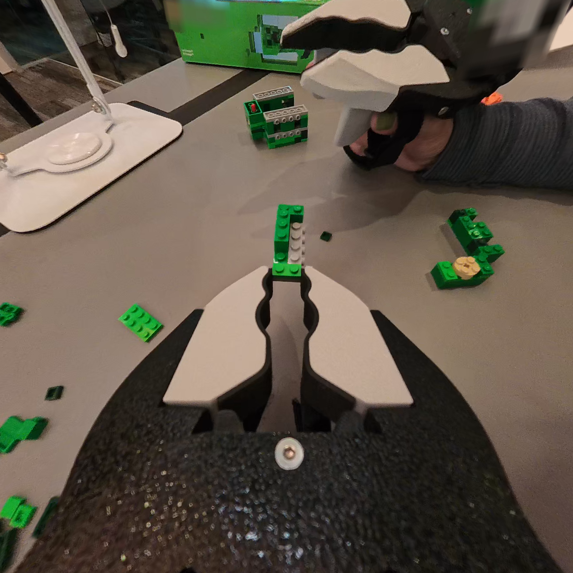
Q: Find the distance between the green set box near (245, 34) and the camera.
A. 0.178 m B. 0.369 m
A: B.
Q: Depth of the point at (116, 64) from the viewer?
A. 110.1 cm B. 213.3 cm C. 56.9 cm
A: B.
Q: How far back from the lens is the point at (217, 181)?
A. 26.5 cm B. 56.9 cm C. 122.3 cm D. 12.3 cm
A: A.
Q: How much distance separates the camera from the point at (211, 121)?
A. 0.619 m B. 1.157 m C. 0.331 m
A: C.
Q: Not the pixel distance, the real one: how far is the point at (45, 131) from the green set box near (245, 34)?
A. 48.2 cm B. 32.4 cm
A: B.
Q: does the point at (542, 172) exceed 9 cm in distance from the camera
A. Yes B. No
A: A.
